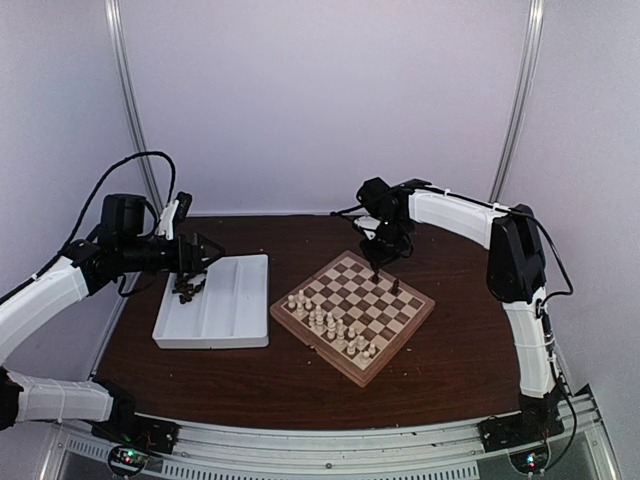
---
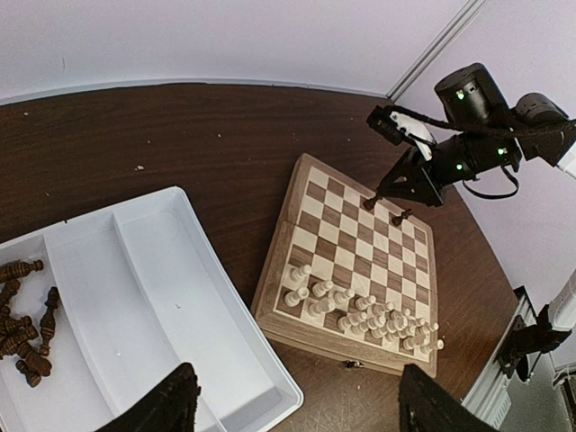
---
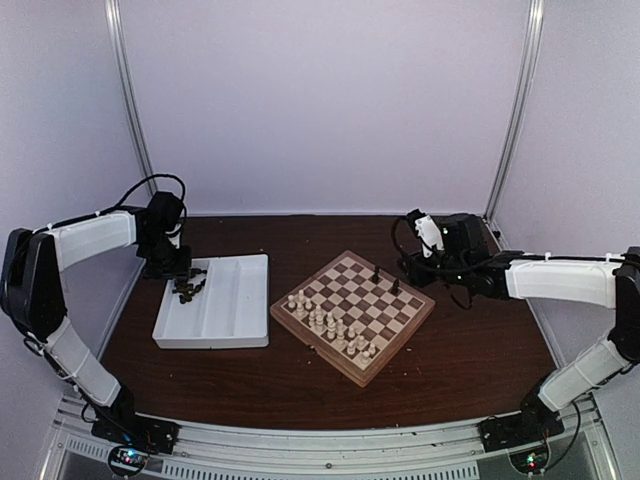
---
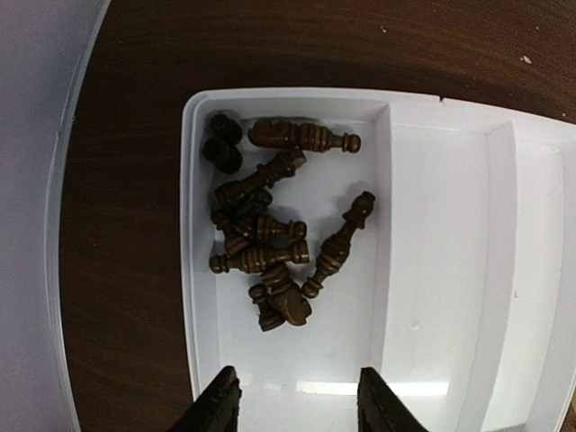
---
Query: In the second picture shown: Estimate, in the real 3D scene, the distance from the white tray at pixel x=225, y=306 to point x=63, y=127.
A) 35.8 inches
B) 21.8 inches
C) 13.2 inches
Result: C
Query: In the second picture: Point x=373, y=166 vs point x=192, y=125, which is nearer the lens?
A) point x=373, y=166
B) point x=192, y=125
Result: B
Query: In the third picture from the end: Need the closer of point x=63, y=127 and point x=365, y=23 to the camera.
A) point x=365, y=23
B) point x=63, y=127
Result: B
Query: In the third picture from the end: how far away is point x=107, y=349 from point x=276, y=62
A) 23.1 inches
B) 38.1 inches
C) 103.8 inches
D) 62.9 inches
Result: A
